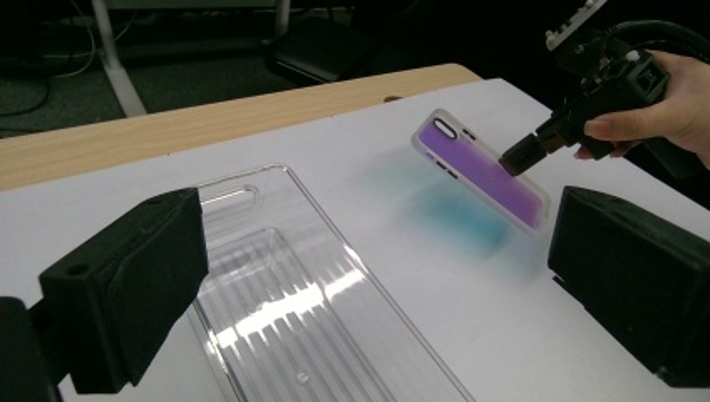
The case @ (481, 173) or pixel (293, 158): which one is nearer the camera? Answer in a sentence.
It's the case @ (481, 173).
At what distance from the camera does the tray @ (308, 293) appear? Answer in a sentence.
The tray @ (308, 293) sits about 287 mm away.
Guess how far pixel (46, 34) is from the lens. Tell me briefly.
1449 mm, roughly.
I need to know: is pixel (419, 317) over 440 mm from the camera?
No
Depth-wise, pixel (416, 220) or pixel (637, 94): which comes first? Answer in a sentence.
Pixel (637, 94) is nearer the lens.
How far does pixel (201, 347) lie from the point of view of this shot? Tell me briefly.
Estimated at 242 mm.
